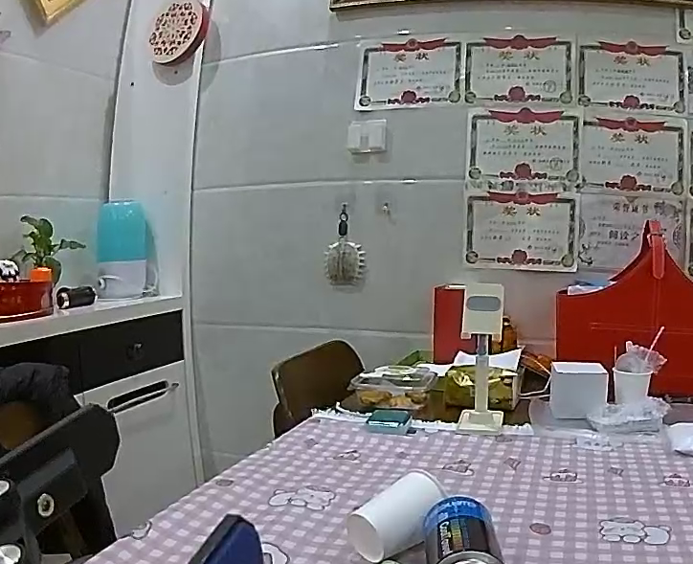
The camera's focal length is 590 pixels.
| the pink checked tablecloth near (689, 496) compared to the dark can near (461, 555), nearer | the dark can |
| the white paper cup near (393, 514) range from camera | 51.8 centimetres |
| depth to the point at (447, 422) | 97.5 centimetres |
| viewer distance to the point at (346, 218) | 155.7 centimetres |
